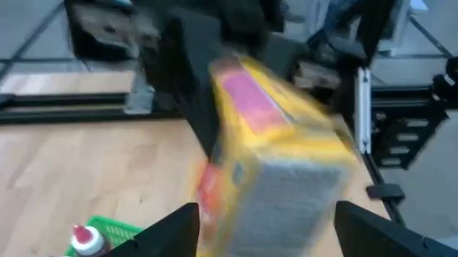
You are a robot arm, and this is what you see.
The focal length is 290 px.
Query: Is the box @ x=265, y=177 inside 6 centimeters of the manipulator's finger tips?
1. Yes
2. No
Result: 1. Yes
